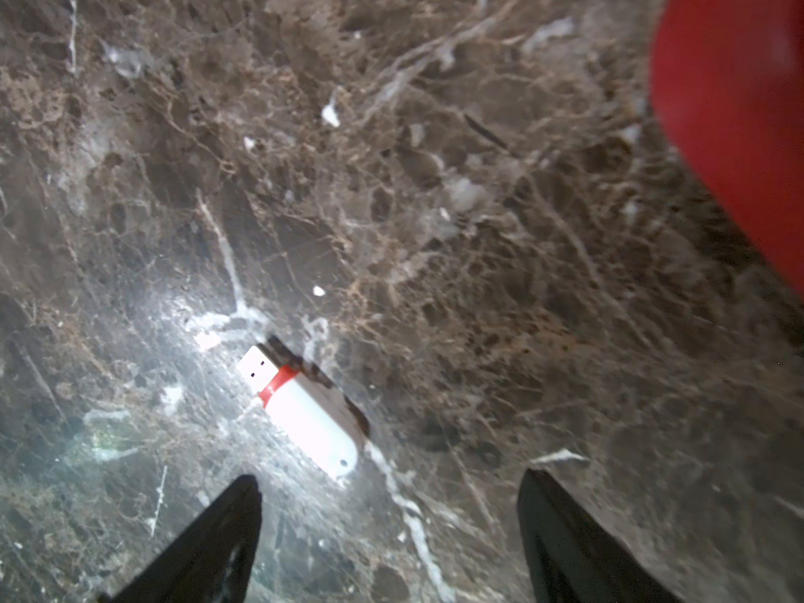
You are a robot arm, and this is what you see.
The scene depth at the small white usb drive is 4.9 inches.
